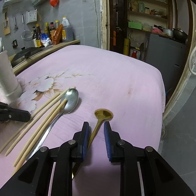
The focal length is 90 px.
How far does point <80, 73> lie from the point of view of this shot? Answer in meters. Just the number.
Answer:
0.229
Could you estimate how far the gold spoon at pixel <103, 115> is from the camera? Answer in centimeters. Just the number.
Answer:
13.4
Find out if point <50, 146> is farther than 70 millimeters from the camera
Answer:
Yes.
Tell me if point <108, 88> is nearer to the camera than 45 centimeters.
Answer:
Yes.
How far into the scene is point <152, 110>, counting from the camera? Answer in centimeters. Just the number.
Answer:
14.1
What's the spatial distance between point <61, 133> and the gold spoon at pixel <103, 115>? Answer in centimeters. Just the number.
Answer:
6.7
